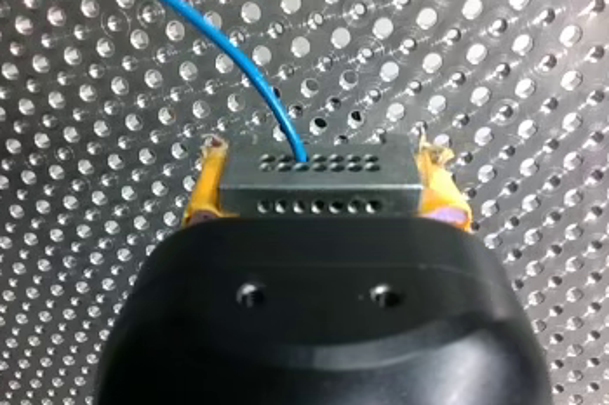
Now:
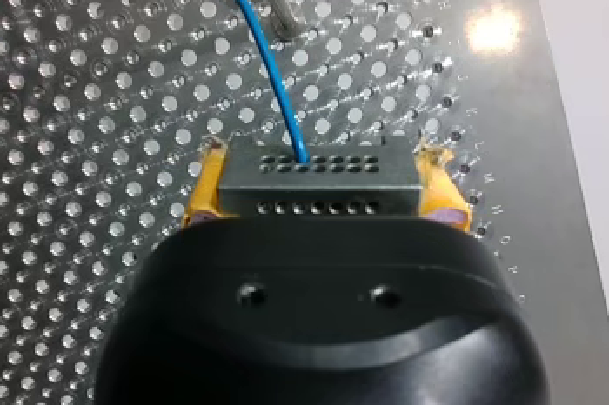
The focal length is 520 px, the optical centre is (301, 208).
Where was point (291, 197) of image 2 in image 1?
moved
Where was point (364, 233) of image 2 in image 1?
on the gripper
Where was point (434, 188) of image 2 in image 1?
moved
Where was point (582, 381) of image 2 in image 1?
out of view
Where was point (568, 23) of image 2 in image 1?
out of view
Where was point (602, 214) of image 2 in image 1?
out of view
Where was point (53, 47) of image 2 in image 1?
out of view
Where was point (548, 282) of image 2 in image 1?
out of view
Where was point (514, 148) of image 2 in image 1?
out of view
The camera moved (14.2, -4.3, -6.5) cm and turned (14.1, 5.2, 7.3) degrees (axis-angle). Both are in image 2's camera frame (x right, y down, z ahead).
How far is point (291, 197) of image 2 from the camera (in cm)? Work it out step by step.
Match in image 1: it moved, so can't triangulate
Depth by eye ≈ 11.8 cm
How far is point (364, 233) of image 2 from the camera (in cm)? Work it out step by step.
Match in image 1: it moves with the camera, so can't triangulate
Depth by eye ≈ 9.0 cm
